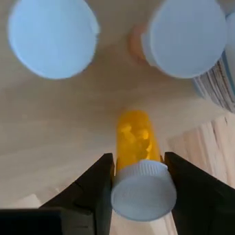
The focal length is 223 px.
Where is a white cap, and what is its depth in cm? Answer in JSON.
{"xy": [144, 194], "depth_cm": 8.1}
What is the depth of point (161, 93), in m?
0.13
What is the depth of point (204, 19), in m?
0.07
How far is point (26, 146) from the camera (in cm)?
13.7
